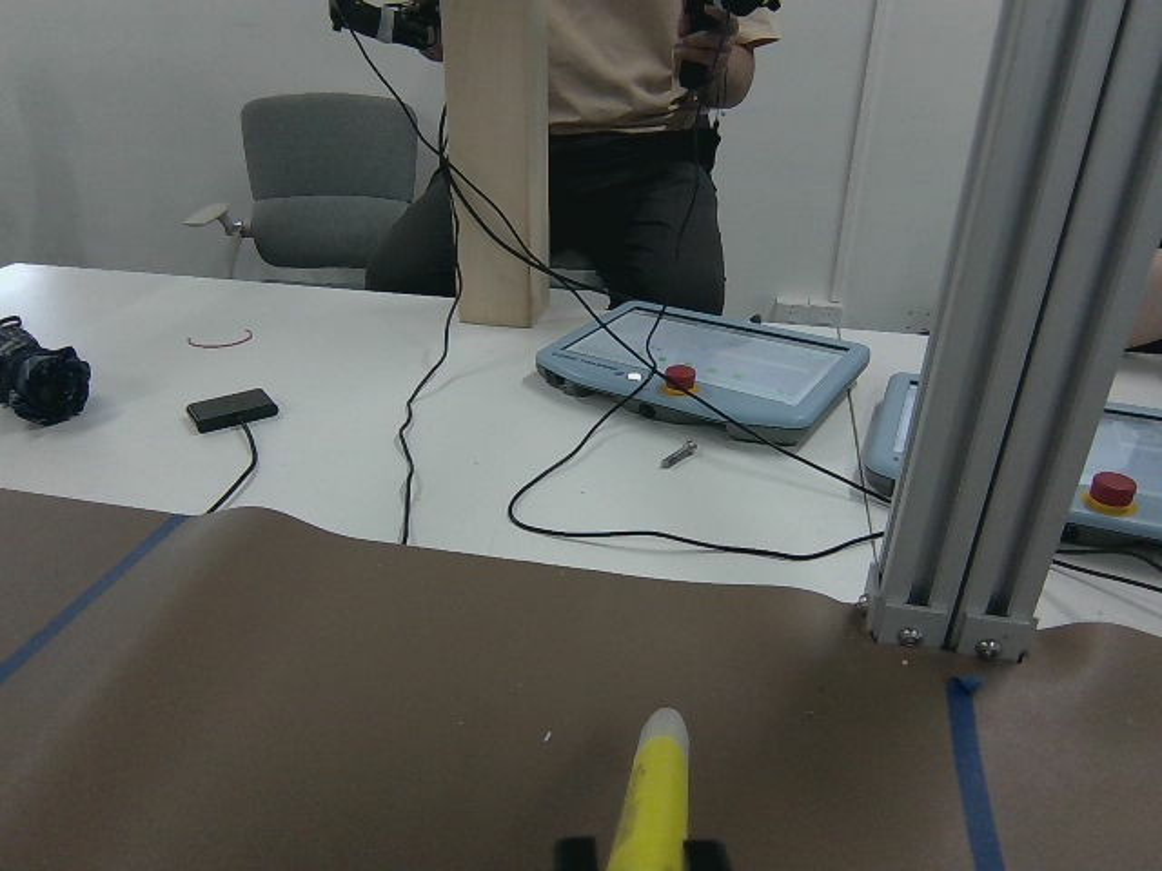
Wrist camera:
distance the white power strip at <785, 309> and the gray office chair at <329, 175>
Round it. 125 centimetres.
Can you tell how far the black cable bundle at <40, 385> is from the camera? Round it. 78 centimetres.
